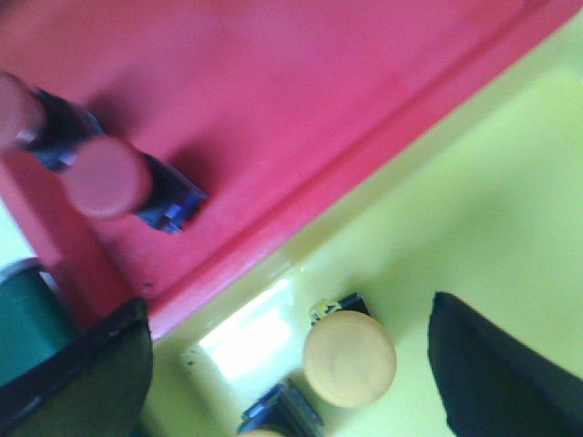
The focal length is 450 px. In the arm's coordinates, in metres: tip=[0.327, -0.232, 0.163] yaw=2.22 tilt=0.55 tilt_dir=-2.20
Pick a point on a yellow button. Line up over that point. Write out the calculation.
Yellow button: at (350, 357)
Where the gripper would land: (329, 311)
Gap right in the picture ≈ 0.008 m
Gap up in the picture ≈ -0.017 m
Picture right, in the arm's axes = (cos(yaw), sin(yaw)) = (cos(2.22), sin(2.22)) = (-0.605, 0.797)
Picture up, in the arm's axes = (-sin(yaw), cos(yaw)) = (-0.797, -0.605)
Move = gap right · picture right + gap up · picture up = 0.008 · (-0.605, 0.797) + (-0.017) · (-0.797, -0.605) = (0.009, 0.017) m
Goal = tip + move = (0.327, -0.232) + (0.009, 0.017) = (0.336, -0.215) m
Length of the move = √(0.009² + 0.017²) = 0.019 m
Lined up before moving (within 0.02 m)? 0.019 < 0.02, so yes
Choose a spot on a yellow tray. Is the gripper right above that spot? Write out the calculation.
Yellow tray: at (492, 190)
Where the gripper would land: (329, 311)
Gap right in the picture ≈ 0.085 m
Gap up in the picture ≈ 0.061 m
Picture right, in the arm's axes = (cos(yaw), sin(yaw)) = (cos(2.22), sin(2.22)) = (-0.605, 0.797)
Picture up, in the arm's axes = (-sin(yaw), cos(yaw)) = (-0.797, -0.605)
Move = gap right · picture right + gap up · picture up = 0.085 · (-0.605, 0.797) + 0.061 · (-0.797, -0.605) = (-0.100, 0.031) m
Goal = tip + move = (0.327, -0.232) + (-0.100, 0.031) = (0.227, -0.201) m
Length of the move = √((-0.100)² + 0.031²) = 0.105 m
Lined up (within 0.02 m)? 0.105 ≥ 0.02, so no
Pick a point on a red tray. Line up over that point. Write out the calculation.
Red tray: at (273, 100)
Where the gripper would land: (329, 311)
Gap right in the picture ≈ -0.036 m
Gap up in the picture ≈ 0.123 m
Picture right, in the arm's axes = (cos(yaw), sin(yaw)) = (cos(2.22), sin(2.22)) = (-0.605, 0.797)
Picture up, in the arm's axes = (-sin(yaw), cos(yaw)) = (-0.797, -0.605)
Move = gap right · picture right + gap up · picture up = -0.036 · (-0.605, 0.797) + 0.123 · (-0.797, -0.605) = (-0.076, -0.103) m
Goal = tip + move = (0.327, -0.232) + (-0.076, -0.103) = (0.251, -0.335) m
Length of the move = √((-0.076)² + (-0.103)²) = 0.128 m
Lined up before moving (within 0.02 m)? 0.128 ≥ 0.02, so no
